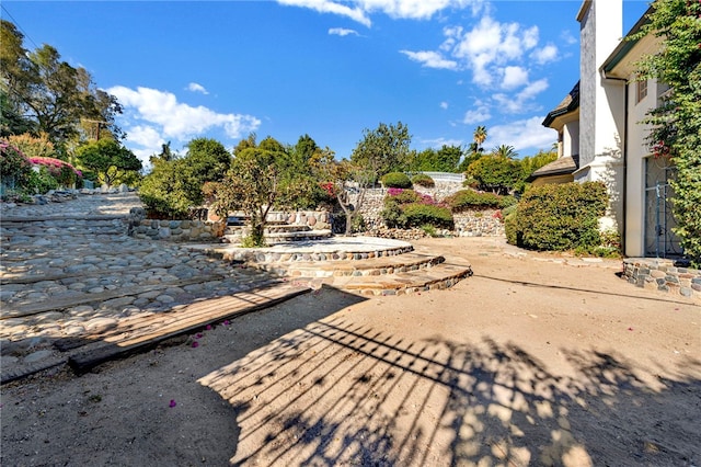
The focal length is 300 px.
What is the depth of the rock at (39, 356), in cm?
268.9
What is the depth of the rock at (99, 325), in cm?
341.2
